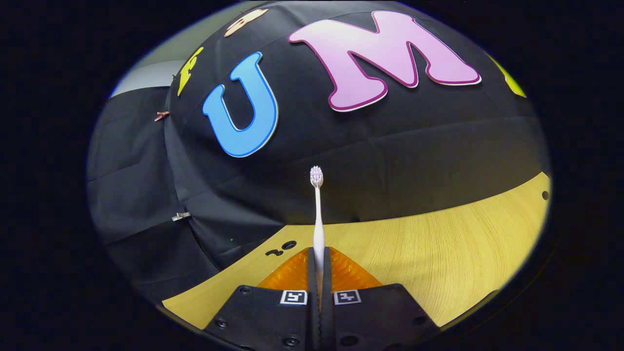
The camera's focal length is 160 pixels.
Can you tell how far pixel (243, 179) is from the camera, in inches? roughly 20.8 inches
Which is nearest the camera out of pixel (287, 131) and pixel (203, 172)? pixel (287, 131)
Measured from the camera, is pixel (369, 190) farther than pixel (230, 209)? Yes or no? no
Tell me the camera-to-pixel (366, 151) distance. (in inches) roughly 12.6 inches
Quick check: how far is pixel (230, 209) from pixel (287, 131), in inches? roughly 19.4 inches
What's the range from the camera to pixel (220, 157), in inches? roughly 20.2 inches
